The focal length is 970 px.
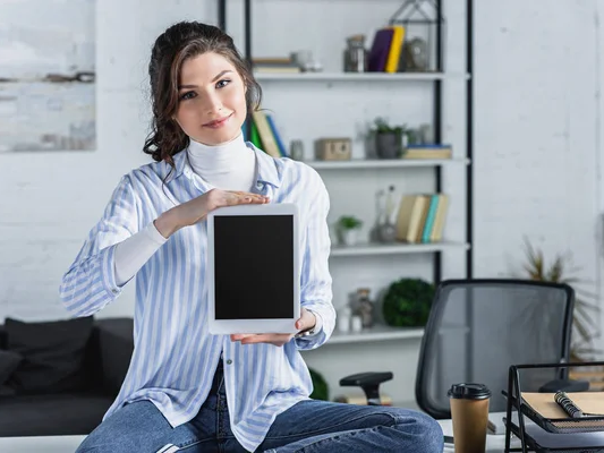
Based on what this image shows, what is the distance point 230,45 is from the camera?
1.95 m

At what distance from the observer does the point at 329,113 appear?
4460 millimetres

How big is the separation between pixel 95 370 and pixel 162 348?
2203 mm

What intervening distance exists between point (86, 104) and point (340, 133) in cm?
115

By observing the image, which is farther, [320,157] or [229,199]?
[320,157]

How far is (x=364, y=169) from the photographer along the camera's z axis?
14.9 ft

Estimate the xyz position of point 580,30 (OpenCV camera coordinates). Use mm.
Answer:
(1370, -966, 4747)

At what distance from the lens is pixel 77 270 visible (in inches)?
71.6

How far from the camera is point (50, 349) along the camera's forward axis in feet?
12.7

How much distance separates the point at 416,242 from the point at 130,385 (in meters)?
2.69

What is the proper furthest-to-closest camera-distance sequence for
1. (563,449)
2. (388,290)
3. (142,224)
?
(388,290) → (142,224) → (563,449)

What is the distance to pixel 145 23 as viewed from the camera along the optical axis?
427 centimetres

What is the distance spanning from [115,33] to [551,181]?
222cm

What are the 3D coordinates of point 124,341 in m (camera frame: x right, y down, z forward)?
(-0.69, 0.45, 3.77)

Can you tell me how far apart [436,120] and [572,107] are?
73cm

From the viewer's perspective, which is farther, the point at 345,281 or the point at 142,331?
the point at 345,281

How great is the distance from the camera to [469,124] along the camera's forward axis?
4.48 m

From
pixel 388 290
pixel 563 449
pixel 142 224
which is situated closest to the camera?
pixel 563 449

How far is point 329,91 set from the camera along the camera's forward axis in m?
4.45

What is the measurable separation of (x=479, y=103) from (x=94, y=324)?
2.08 m

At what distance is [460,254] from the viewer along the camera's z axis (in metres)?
4.68

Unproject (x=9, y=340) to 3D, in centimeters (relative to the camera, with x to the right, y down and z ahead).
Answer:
(-117, 46, 389)
